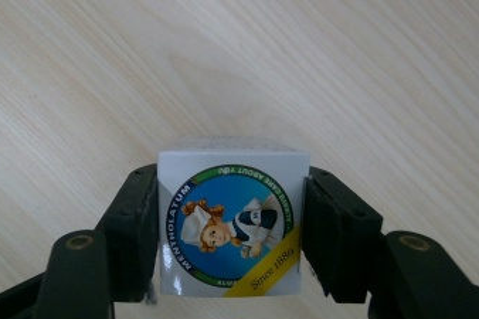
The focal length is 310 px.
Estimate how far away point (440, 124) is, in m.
0.218
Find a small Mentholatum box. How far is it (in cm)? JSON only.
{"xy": [233, 177], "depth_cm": 7.7}
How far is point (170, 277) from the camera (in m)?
0.080
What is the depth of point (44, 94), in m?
0.191
